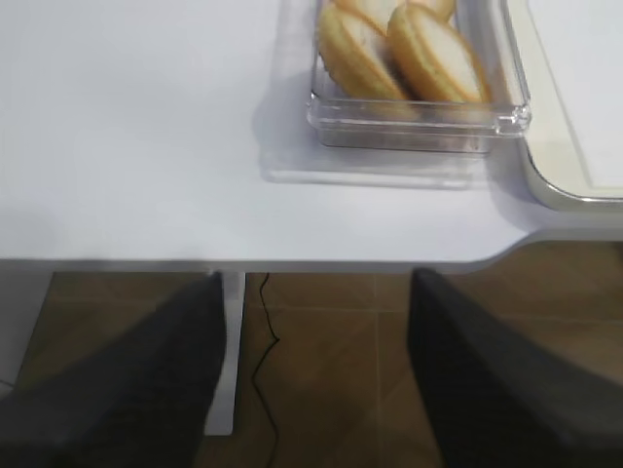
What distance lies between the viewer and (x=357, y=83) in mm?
286

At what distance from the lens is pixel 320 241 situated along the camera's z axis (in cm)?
29.3

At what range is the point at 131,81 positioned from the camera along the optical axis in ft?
1.201

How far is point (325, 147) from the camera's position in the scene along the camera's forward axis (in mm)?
332

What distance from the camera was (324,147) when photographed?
33.2 cm

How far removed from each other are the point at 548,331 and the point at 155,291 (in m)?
0.951

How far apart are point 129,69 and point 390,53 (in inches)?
7.97

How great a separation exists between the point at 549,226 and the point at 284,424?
88.6 centimetres

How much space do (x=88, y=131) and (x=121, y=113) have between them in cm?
2.6

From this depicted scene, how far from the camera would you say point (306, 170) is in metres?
0.322

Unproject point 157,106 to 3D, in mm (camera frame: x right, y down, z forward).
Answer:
(-114, -77, 352)

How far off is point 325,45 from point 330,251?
0.410 feet

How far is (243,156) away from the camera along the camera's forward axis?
328 millimetres

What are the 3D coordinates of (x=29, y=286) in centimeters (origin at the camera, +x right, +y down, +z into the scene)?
(-64.2, 16.8, 109.1)

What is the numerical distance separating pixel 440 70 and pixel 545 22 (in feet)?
0.599

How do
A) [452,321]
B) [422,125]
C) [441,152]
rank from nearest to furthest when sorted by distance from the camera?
[452,321] → [422,125] → [441,152]

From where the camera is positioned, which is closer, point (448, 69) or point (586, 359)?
point (448, 69)

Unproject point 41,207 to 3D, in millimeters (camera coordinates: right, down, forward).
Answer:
(-172, -3, 305)

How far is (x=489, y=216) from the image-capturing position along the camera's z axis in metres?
0.304

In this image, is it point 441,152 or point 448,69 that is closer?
point 448,69

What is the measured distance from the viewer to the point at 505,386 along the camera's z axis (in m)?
0.068

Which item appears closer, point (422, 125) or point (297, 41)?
point (422, 125)

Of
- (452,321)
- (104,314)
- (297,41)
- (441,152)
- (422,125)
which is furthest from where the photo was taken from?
(104,314)
